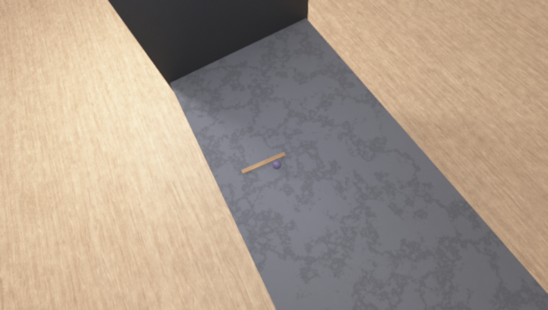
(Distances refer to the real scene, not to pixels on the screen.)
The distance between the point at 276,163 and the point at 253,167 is 4.4 inches.
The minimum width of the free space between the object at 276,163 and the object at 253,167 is 0.5 inches.
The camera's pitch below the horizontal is 66 degrees.
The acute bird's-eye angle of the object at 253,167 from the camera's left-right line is 23 degrees.
